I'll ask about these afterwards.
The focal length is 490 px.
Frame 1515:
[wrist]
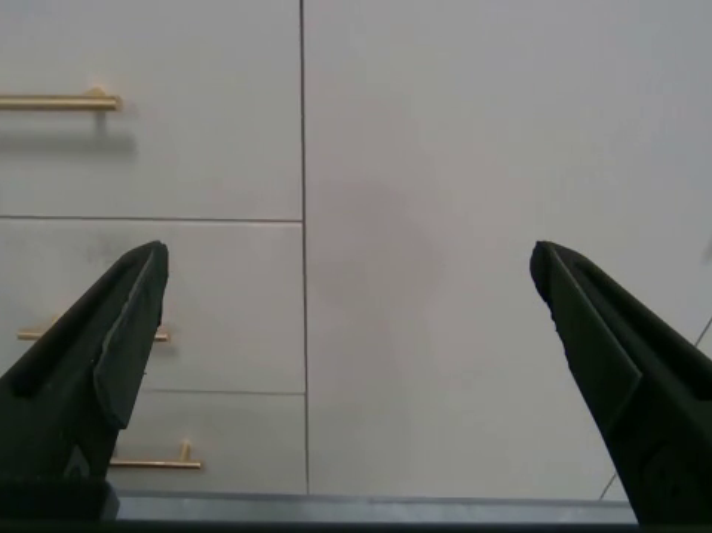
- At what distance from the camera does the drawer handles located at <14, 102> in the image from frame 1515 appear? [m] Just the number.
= 0.317
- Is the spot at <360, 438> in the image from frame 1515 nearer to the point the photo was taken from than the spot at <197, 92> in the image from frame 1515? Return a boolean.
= false
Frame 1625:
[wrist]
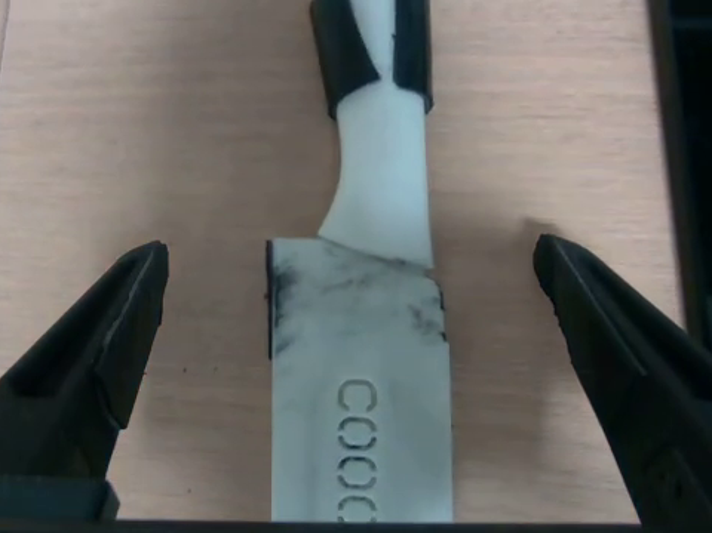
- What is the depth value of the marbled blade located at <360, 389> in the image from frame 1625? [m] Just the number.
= 0.129
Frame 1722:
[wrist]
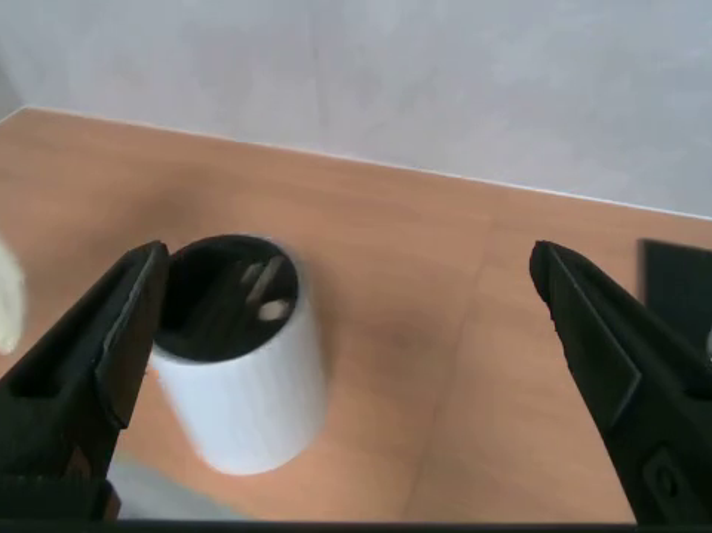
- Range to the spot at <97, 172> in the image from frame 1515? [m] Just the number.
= 0.376
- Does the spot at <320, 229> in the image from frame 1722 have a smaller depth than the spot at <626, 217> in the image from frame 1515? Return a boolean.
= false
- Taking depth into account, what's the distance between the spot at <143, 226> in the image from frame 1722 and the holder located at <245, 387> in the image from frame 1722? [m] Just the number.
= 0.541
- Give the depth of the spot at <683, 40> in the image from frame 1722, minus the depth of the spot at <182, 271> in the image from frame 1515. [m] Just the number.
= 0.148
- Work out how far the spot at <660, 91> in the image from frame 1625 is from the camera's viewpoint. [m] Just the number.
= 0.165
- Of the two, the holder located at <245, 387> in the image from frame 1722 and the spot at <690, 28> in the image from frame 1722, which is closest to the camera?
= holder located at <245, 387> in the image from frame 1722
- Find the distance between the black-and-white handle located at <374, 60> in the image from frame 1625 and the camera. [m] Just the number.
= 0.144
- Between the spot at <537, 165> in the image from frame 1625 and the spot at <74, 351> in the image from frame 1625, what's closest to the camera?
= spot at <74, 351> in the image from frame 1625
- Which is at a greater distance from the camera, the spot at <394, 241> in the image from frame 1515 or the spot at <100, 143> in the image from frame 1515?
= spot at <394, 241> in the image from frame 1515
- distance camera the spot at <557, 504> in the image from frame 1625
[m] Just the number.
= 0.139
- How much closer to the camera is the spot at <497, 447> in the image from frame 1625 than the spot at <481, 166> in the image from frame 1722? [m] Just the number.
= 0.649
